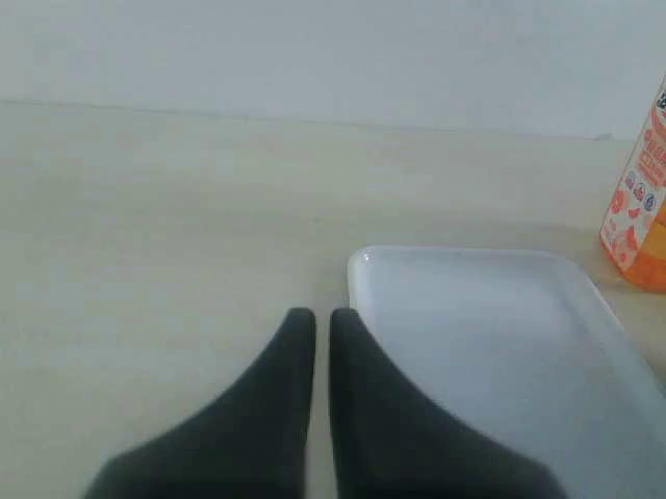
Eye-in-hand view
Pixel x=479, y=160 from pixel x=286, y=106, distance? Measure in millimetres. Digits only.
=> 253
Pixel x=127, y=419 or pixel x=286, y=106, which one's closer?
=> pixel x=127, y=419
Pixel x=244, y=34 or pixel x=187, y=197: which one is nearer the camera?
=> pixel x=187, y=197
depth from camera for pixel x=337, y=26
Measure in millimetres. Digits only.
=> 604
Tell me the distance from the viewpoint to pixel x=657, y=262. Measure in millimetres. Digits only.
=> 400
From this vantage point, how far off is pixel x=479, y=160? Measure in millimetres. Digits only.
=> 609
